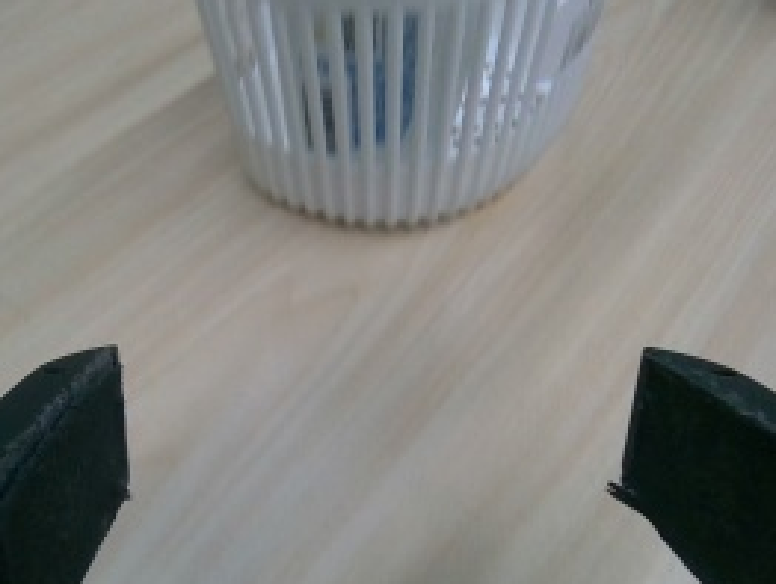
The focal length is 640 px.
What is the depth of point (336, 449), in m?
0.18
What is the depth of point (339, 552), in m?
0.17
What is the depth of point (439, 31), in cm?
17.1
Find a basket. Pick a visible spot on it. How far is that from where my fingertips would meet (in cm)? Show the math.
Where the fingertips would meet: pixel (378, 375), depth ~ 11.2 cm
Basket: pixel (401, 102), depth ~ 18.7 cm
Forward = object depth - fingertip depth = 18.7 - 11.2 = 7.5 cm
Right of the fingertips ~ 1.4 cm
Down from the fingertips ~ -7.5 cm
Straight-line distance = sqrt(forward**2 + right**2 + down**2) = sqrt(7.5**2 + 1.4**2 + (-7.5)**2) = 10.7 cm
